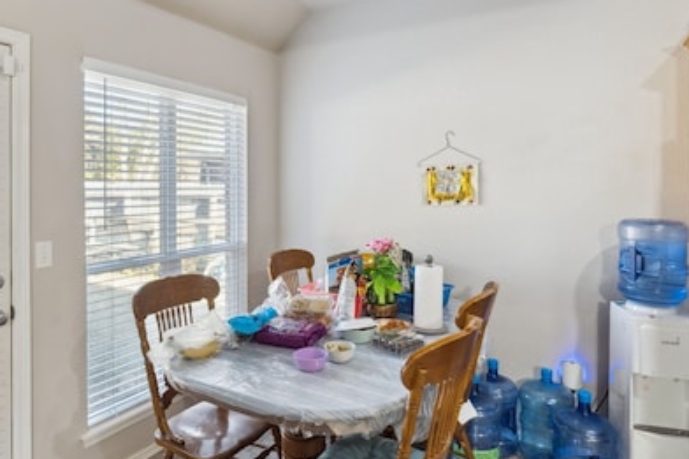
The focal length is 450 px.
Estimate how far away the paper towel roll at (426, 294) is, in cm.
193.6
